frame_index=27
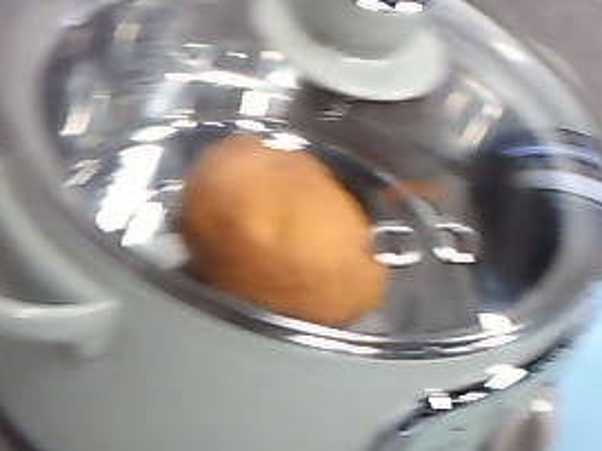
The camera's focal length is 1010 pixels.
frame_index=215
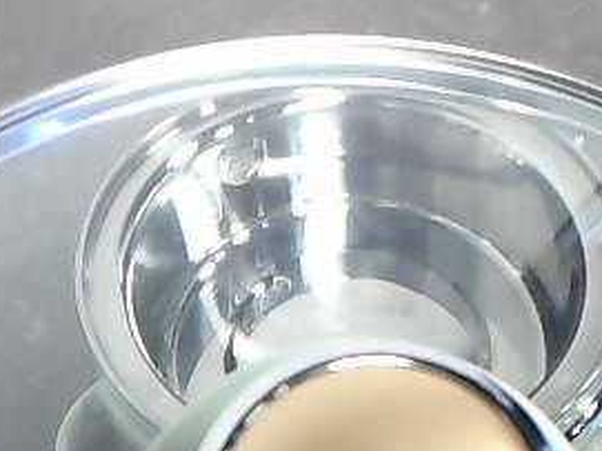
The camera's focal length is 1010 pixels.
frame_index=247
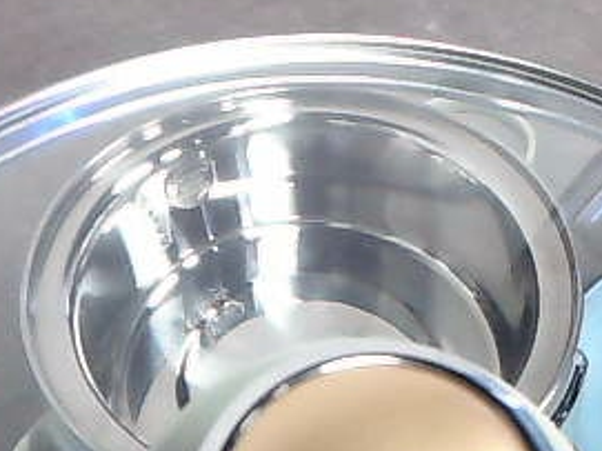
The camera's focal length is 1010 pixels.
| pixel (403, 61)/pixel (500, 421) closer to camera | Pixel (500, 421) |
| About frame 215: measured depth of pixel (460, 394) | 4.4 inches |
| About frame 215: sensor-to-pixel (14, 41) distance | 29.2 inches |
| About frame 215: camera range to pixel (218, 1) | 29.8 inches |
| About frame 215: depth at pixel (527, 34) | 28.3 inches |
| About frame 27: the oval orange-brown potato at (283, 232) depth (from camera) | 15.0 inches |
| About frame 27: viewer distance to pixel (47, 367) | 13.4 inches |
